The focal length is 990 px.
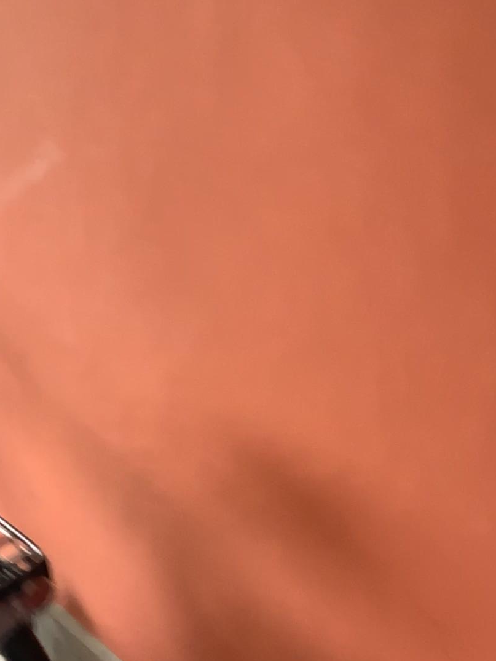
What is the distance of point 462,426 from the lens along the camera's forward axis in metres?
1.04

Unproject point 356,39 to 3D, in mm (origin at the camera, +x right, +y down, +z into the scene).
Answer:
(111, -299, 1047)

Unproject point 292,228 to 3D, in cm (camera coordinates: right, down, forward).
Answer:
(5, -12, 118)

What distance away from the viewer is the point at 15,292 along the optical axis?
5.70 ft

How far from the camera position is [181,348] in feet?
4.56

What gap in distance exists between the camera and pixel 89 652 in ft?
5.80

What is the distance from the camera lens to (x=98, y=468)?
164 cm

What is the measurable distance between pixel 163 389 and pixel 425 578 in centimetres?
50

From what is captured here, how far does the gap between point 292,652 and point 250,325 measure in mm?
455

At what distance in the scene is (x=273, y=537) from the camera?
1.31m

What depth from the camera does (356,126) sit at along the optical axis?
3.52 feet

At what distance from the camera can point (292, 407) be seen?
1.23 m

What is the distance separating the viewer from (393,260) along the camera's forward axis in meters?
1.07

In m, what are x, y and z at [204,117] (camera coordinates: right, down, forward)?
(-0.06, -0.27, 1.26)
